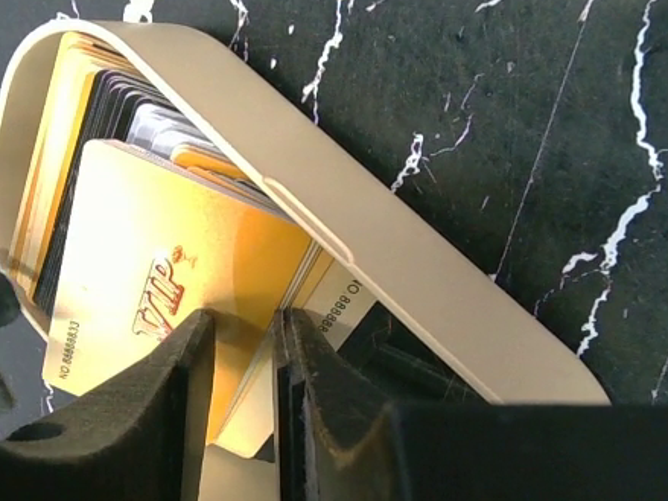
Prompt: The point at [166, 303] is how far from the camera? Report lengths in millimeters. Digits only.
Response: 147

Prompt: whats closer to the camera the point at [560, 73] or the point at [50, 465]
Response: point at [50, 465]

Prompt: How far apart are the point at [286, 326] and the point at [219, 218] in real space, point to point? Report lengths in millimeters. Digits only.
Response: 29

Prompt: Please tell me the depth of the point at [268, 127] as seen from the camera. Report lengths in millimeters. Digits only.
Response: 138

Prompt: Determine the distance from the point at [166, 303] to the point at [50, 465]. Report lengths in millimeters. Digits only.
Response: 108

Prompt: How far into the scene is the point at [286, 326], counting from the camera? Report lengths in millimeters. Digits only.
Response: 127

